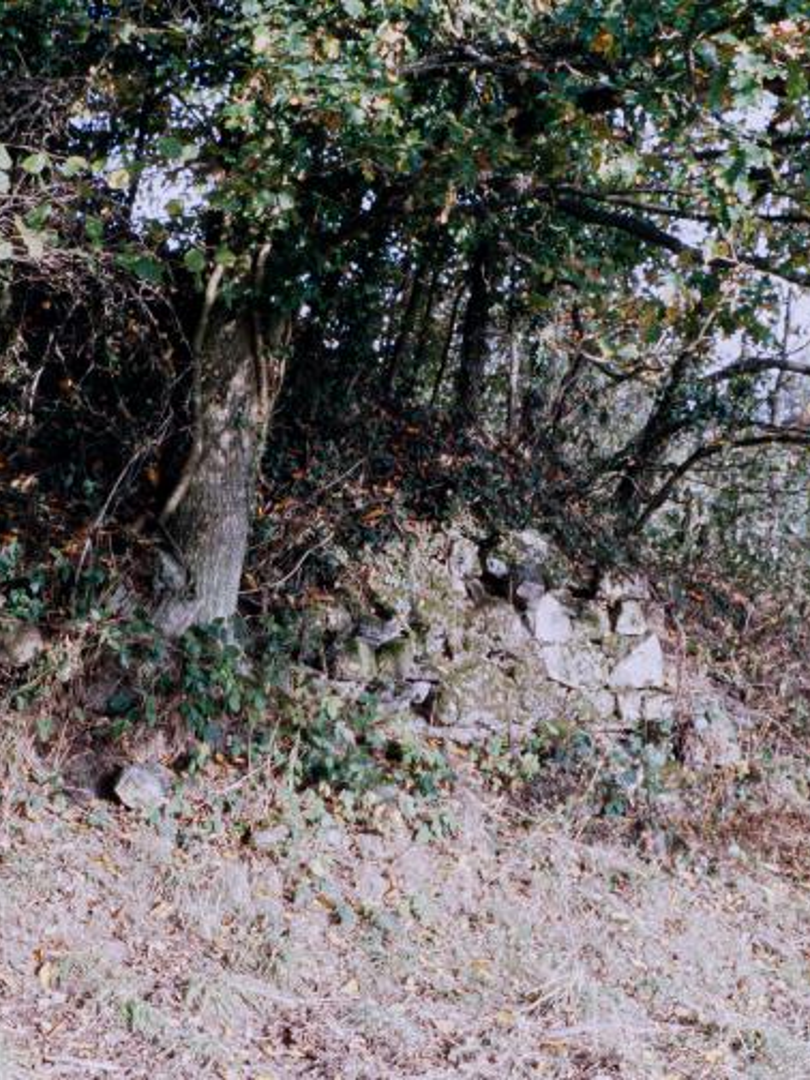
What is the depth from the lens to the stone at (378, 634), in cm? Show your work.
Opposite edges: (356, 637), (408, 630)
True span parallel to the image plane ≈ 40.1 cm
Span in pixels = sqrt((408 - 356)^2 + (637 - 630)^2) = 52 px
Focal length ≈ 1160 px
Distance from the camera = focal length * true span / span in pixels = 1160 * 40.1 / 52 = 894.5 cm
